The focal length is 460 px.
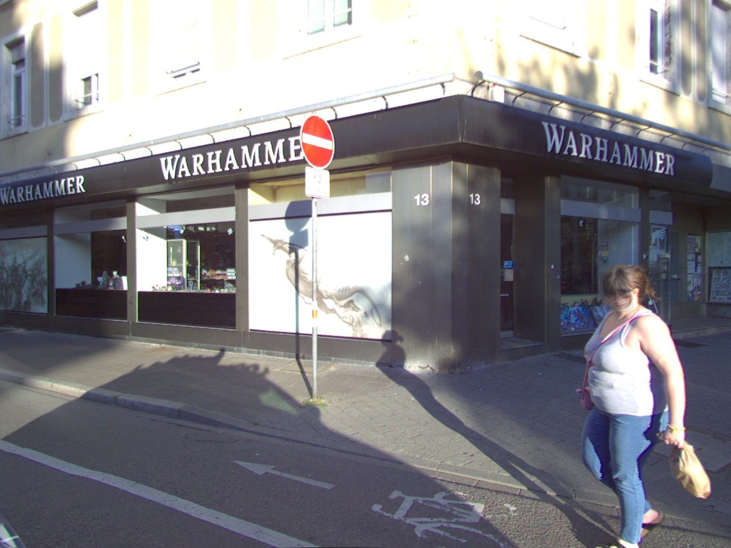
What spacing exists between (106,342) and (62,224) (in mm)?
3298

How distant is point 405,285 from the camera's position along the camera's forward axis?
670cm

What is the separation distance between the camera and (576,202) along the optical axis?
7772 millimetres

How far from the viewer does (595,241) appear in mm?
11030

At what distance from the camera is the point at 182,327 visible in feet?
28.4

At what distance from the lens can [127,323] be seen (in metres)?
9.45

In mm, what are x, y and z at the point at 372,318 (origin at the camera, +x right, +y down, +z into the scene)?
(93, 663, 6993)

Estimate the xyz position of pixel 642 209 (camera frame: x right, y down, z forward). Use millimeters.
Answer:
(5236, -1182, 9032)

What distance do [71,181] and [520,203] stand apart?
909cm

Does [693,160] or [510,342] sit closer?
[510,342]

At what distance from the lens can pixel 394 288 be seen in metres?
6.82

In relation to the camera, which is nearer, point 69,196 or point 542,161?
point 542,161

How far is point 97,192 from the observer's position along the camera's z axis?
9076 mm

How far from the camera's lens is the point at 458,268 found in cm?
643

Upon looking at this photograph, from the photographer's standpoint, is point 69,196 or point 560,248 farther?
point 69,196

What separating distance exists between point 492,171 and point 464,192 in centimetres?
72

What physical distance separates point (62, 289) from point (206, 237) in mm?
5068

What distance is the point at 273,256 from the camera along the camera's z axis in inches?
307

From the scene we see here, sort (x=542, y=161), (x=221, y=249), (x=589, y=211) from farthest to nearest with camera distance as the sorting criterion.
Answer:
(x=221, y=249) > (x=589, y=211) > (x=542, y=161)

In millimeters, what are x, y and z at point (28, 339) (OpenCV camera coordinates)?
(-7796, 1488, 10025)

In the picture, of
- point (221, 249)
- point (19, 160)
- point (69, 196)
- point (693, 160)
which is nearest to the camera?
point (693, 160)

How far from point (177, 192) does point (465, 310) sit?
19.6 feet

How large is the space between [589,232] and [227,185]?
27.7ft
